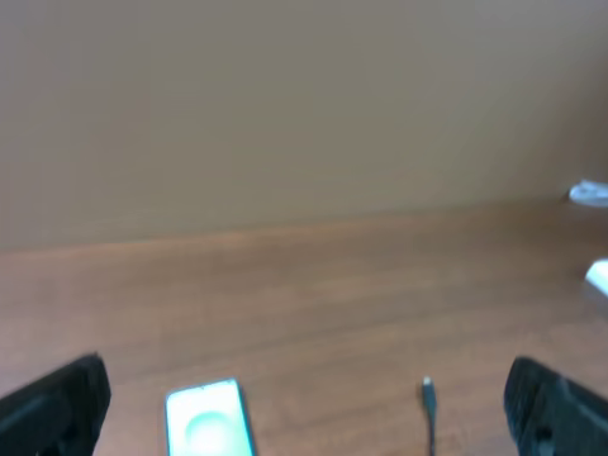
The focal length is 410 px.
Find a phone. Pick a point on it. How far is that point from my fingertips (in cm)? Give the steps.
Where the fingertips would meet: at (309, 374), depth ≈ 9.5 cm
Phone: at (207, 418), depth ≈ 37.3 cm
Forward = object depth − fingertip depth = 37.3 − 9.5 = 27.8 cm
Right of the fingertips ≈ -9.7 cm
Down from the fingertips ≈ 13.9 cm
Straight-line distance = √(forward² + right² + down²) = √(27.8² + (-9.7)² + 13.9²) = 32.6 cm
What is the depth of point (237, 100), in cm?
52.5
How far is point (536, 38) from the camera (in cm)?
60.3
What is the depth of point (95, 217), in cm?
55.7
